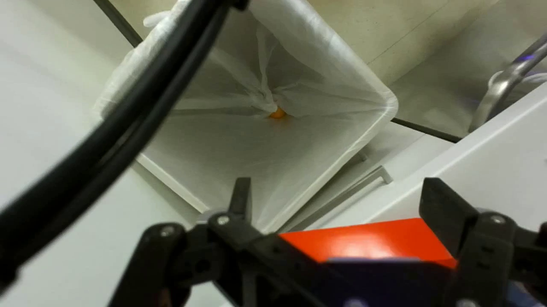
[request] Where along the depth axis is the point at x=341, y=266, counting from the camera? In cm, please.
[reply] Maybe 9.5 cm.
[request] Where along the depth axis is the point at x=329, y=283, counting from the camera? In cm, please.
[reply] Maybe 7.5 cm.
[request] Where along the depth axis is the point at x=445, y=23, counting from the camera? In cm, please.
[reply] Maybe 119.3 cm.
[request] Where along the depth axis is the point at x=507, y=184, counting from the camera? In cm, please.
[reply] Maybe 43.2 cm.
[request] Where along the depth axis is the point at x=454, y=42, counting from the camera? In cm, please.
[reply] Maybe 109.4 cm.
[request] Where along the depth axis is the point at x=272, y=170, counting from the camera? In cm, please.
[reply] Maybe 78.0 cm.
